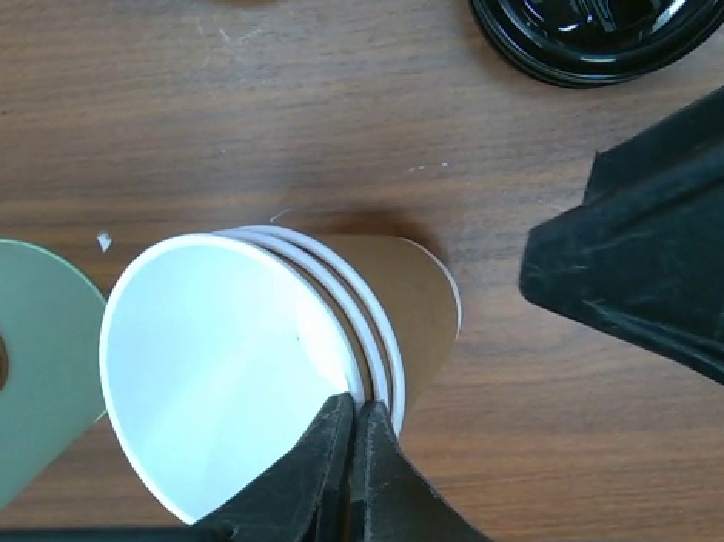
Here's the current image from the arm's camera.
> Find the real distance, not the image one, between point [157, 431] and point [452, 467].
around 167 mm
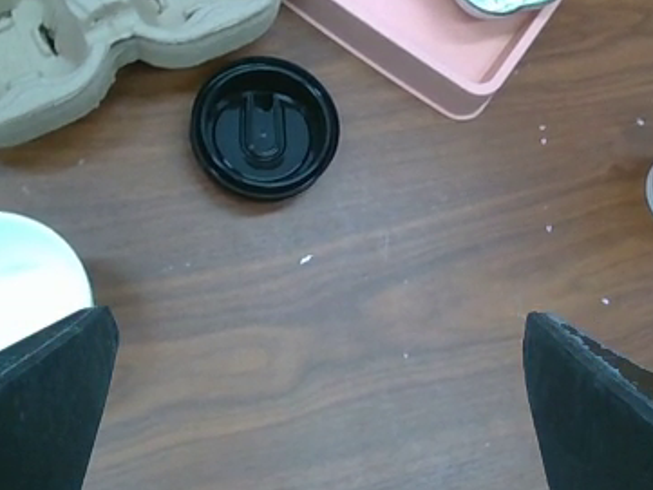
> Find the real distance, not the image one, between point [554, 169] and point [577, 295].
around 91 mm
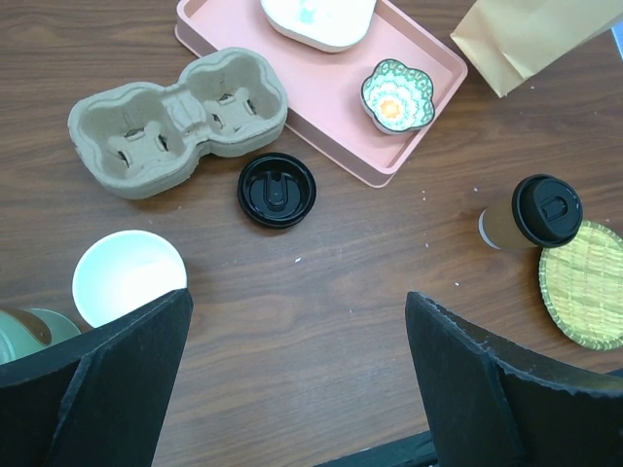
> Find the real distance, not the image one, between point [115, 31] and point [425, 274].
around 497 mm
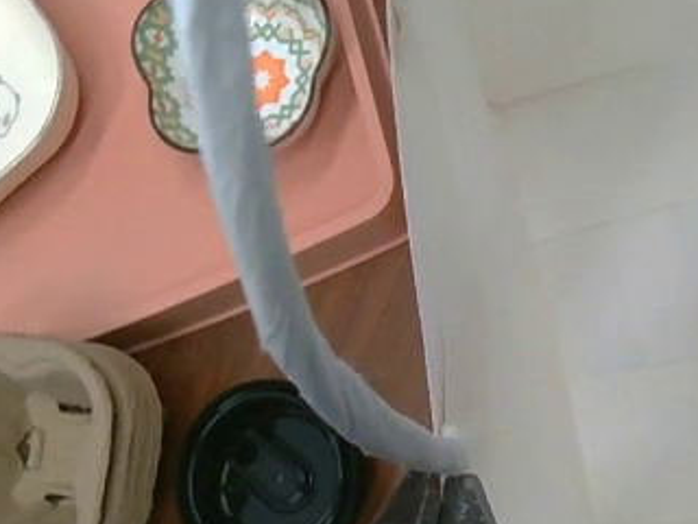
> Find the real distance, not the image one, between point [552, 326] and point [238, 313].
around 166 mm
